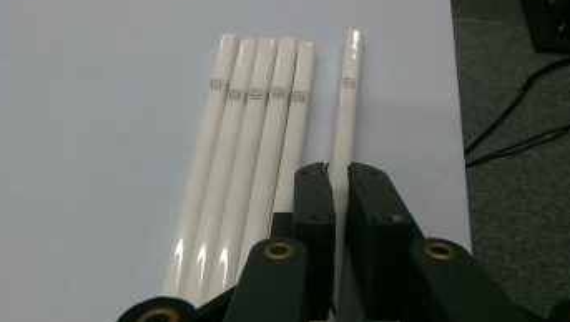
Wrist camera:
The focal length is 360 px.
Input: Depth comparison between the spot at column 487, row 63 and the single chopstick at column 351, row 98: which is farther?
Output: spot at column 487, row 63
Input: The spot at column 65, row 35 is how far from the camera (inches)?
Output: 6.9
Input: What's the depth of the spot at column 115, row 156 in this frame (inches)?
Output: 5.3
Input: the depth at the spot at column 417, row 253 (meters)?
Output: 0.067
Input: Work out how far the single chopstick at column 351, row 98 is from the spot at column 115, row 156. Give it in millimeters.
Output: 89
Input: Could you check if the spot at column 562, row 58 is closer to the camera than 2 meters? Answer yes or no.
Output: yes
